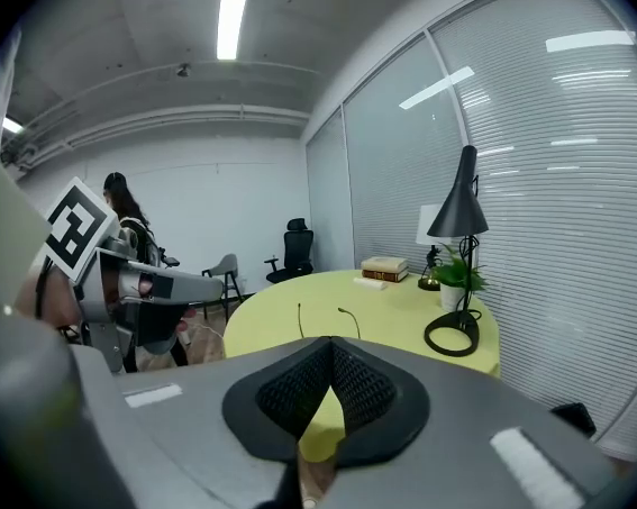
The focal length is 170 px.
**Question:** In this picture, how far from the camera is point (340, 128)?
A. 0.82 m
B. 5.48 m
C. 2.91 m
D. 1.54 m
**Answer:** D

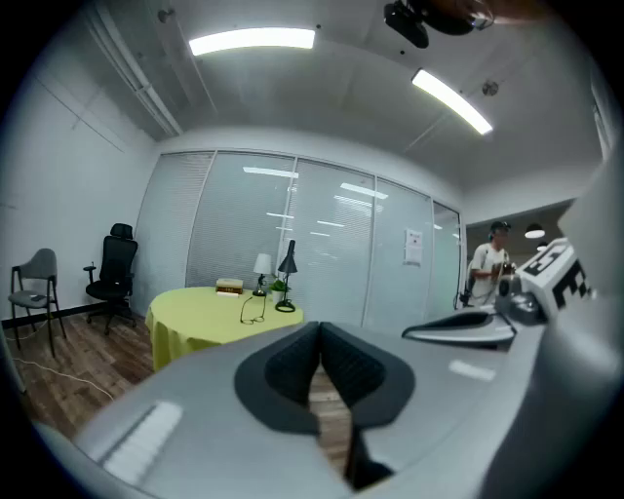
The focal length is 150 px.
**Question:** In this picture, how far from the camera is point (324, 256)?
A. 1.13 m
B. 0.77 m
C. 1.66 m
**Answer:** C

